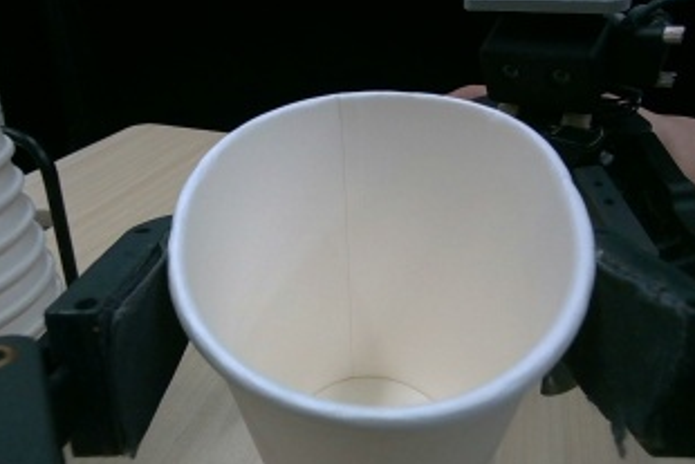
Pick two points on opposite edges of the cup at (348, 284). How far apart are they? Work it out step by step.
True size ≈ 6.3 cm
Edges: (169, 284), (590, 284)
Apparent size = 590 - 169 = 421 px
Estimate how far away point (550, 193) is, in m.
0.083
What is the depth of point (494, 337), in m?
0.102
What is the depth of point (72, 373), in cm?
7.0
